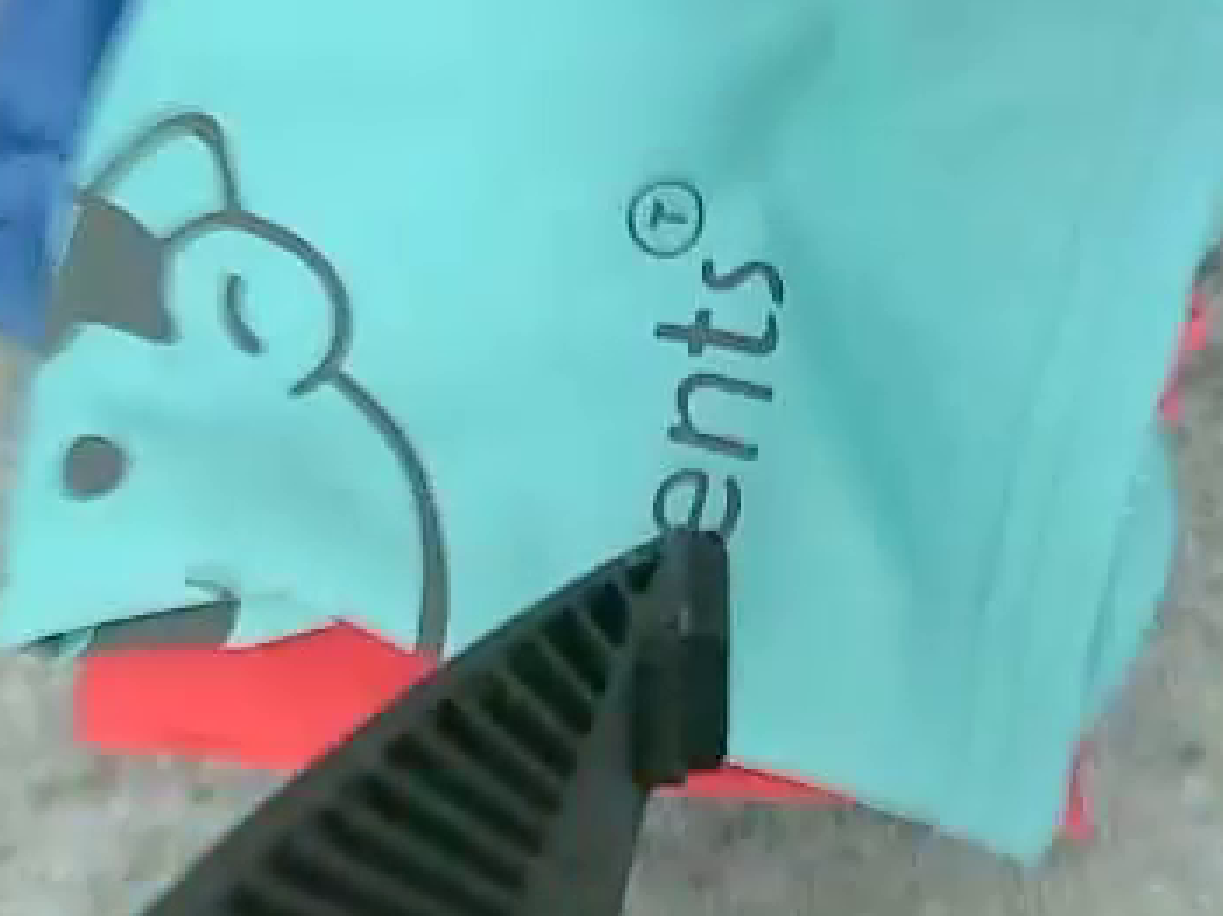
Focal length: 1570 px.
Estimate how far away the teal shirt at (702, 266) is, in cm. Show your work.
Real span ≈ 15.9 cm
Edge pixels: (82, 138), (1170, 363)
Apparent span = √((1170 - 82)² + (363 - 138)²) = 1111 px
Distance from the camera = focal length · real span / apparent span = 1570 · 15.9 / 1111 = 22.5 cm
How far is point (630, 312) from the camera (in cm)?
22.3
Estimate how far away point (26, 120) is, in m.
0.282
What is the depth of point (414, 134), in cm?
22.2
